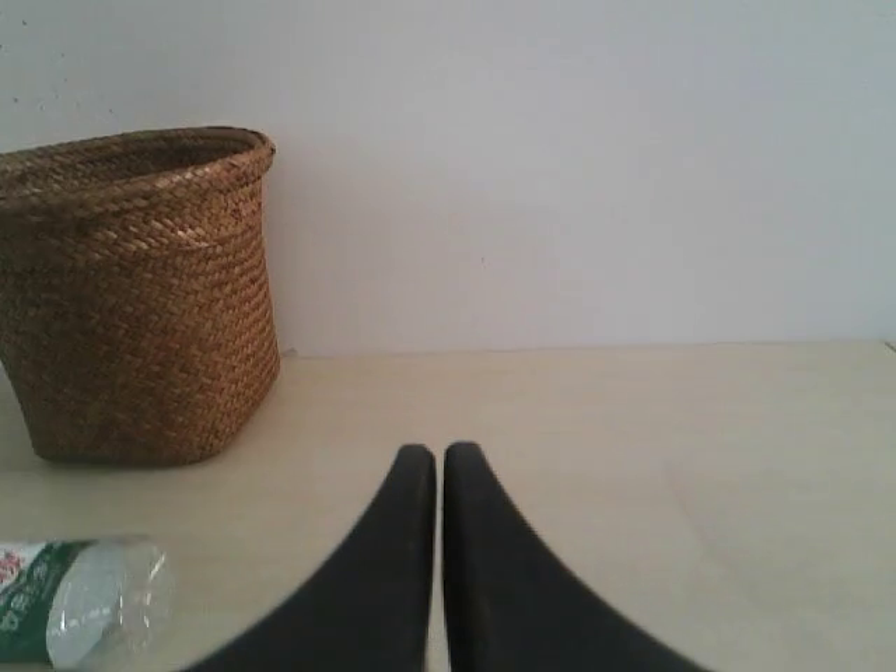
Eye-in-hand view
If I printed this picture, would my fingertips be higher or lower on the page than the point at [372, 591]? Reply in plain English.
In the picture, the fingertips appear higher than the point at [372, 591].

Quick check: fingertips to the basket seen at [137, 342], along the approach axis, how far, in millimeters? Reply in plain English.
Moving straight along its axis, the tool tip reaches the level of the basket seen at [137, 342] after 331 mm.

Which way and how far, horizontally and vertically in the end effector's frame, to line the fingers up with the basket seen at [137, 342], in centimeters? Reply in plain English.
To line the gripper up with the basket seen at [137, 342] in its own frame, it should move 20.3 cm left and 11.4 cm down.

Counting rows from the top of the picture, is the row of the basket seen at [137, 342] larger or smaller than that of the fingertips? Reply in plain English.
The row number is smaller for the basket seen at [137, 342].

